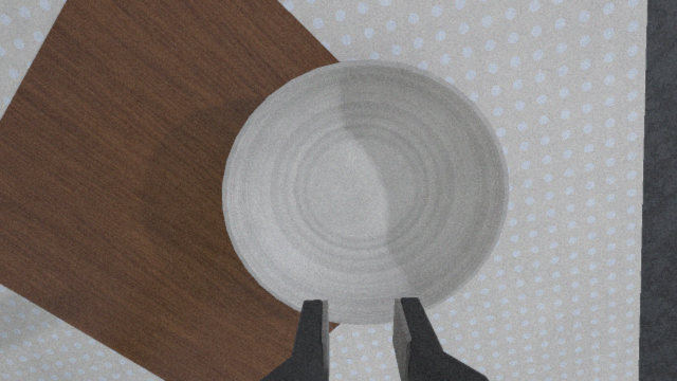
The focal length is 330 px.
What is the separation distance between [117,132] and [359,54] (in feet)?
0.616

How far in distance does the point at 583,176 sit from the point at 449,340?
0.186 meters

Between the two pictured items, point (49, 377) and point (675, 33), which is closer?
point (49, 377)

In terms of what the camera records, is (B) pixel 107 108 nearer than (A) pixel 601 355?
Yes

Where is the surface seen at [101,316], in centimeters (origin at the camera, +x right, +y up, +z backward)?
(-22.1, -11.8, -30.9)

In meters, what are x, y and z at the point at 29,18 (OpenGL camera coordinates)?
(-0.208, 0.116, -0.223)

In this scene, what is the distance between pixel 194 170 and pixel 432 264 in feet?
0.656

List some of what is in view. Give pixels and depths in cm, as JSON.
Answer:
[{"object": "bowl", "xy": [365, 189], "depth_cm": 25.9}]

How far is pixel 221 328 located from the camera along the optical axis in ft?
1.026

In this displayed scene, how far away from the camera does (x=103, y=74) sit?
9.22 inches

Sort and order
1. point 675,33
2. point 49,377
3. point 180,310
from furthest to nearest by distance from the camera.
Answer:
point 675,33 > point 49,377 > point 180,310

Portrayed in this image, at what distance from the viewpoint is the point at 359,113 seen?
23.3 cm

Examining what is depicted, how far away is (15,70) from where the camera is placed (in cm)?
23.5

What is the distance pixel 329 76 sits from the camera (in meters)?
0.199

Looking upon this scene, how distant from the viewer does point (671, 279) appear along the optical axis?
1050 mm

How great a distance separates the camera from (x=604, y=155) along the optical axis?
253 millimetres

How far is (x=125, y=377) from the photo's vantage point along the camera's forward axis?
337 mm

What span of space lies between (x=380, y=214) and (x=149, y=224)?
191 mm
